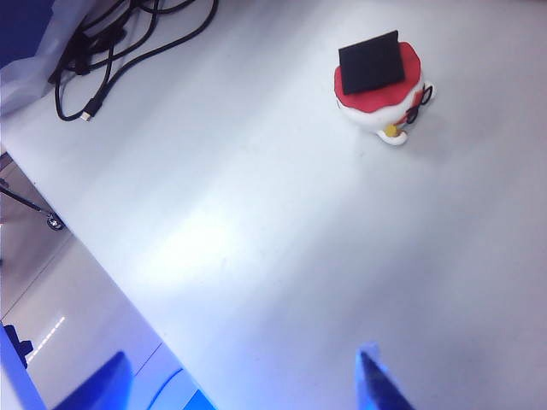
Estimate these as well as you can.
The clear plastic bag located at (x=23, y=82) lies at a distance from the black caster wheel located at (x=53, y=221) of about 1.177 metres.
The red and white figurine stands 0.048 metres high.
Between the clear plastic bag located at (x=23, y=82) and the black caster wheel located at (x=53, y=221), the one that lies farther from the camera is the black caster wheel.
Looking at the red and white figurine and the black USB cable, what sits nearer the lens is the red and white figurine.
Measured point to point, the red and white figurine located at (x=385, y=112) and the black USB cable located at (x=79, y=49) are 0.389 metres apart.
